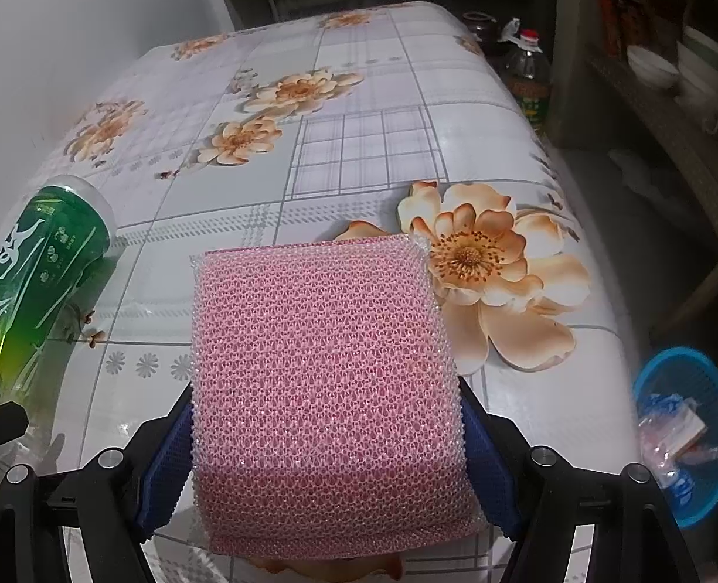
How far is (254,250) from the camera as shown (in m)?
0.117

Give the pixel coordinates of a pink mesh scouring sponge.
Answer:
(321, 378)

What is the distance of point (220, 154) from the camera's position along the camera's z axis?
25.6 cm

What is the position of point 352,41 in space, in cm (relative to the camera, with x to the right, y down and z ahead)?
(-0.2, -30.5, 36.5)

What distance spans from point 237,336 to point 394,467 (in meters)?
0.057

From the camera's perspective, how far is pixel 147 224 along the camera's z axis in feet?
0.732

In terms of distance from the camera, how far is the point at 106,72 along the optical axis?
17.74 inches

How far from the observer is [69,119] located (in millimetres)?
389

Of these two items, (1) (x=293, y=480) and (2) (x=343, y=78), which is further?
(2) (x=343, y=78)

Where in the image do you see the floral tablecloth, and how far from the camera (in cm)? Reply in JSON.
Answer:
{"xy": [380, 155], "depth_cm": 22.4}

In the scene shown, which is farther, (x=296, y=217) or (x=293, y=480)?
(x=296, y=217)

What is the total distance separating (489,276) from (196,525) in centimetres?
17.3

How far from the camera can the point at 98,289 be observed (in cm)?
19.7

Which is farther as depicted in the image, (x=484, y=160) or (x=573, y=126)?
(x=573, y=126)

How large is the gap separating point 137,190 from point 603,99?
3.564 ft

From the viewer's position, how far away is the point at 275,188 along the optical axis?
22.1 centimetres

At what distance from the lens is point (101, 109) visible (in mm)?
383

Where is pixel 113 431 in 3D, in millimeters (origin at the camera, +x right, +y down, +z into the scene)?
(-124, 72, 143)

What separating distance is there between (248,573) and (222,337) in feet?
0.325
